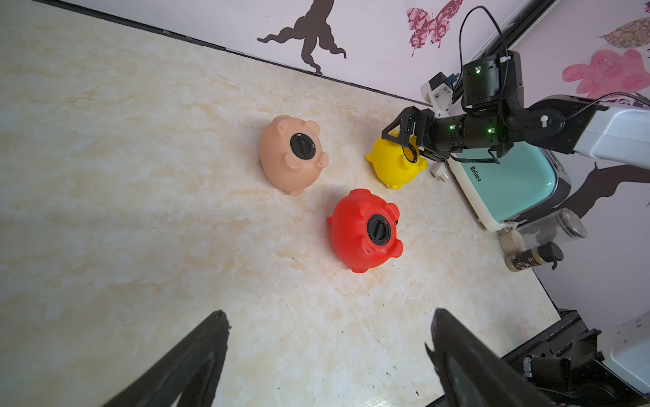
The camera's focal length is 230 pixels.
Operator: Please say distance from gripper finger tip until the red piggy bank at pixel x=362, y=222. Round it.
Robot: 24 centimeters
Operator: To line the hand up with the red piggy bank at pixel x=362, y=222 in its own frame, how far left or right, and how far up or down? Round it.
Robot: 5 centimeters right, 9 centimeters down
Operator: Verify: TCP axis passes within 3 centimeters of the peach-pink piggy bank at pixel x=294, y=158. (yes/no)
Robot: no
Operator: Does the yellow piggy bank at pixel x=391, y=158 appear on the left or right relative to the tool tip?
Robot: right
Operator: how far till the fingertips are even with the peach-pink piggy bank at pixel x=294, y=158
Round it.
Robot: 26 centimeters
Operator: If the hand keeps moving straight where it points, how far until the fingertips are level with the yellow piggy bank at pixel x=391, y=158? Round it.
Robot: 39 centimeters
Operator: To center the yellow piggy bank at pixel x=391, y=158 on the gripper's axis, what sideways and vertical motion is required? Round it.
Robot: 13 centimeters right, 6 centimeters down
